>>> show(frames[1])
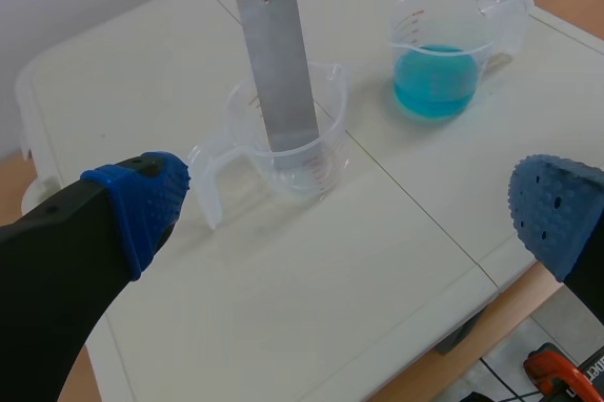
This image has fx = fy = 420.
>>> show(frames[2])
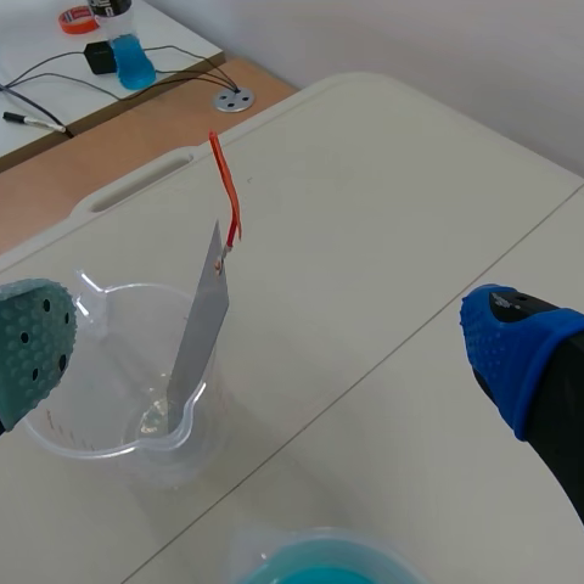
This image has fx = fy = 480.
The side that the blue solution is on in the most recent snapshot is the left.
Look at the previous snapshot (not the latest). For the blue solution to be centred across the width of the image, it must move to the left.
